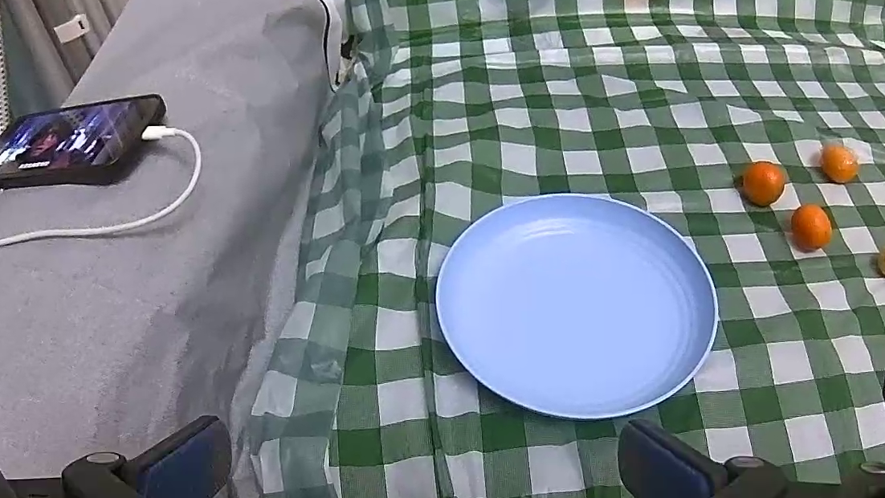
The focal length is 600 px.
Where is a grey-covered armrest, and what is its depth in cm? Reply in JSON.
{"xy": [50, 353], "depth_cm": 25.8}
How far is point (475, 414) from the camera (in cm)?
36.8
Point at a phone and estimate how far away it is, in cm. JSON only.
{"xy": [85, 142], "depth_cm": 33.1}
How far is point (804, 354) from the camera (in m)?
0.36
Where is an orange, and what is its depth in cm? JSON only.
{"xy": [813, 230], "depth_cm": 40.6}
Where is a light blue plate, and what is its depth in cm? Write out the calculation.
Position in the image: (576, 305)
Endpoints: (437, 289), (716, 323)
Size in the image = √((716 - 437)² + (323 - 289)²) = 281 px
True size ≈ 19.4 cm
Depth = focal length × true size / size in the image = 600 × 19.4 / 281 = 41.4 cm
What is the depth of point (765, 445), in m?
0.33
